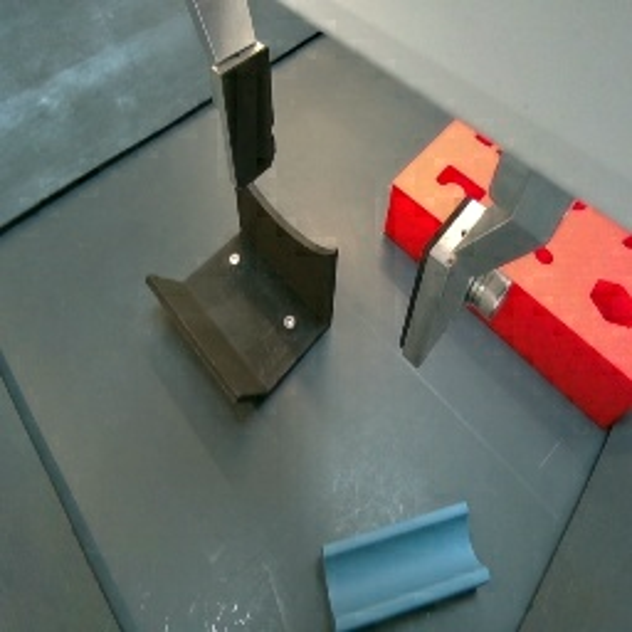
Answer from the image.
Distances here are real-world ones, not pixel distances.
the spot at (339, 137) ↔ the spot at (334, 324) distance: 0.205m
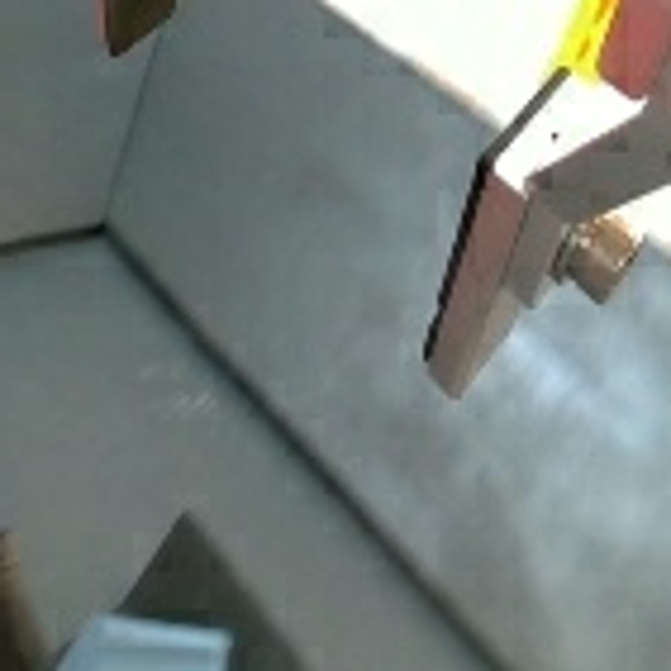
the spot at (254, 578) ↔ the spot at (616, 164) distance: 0.289m
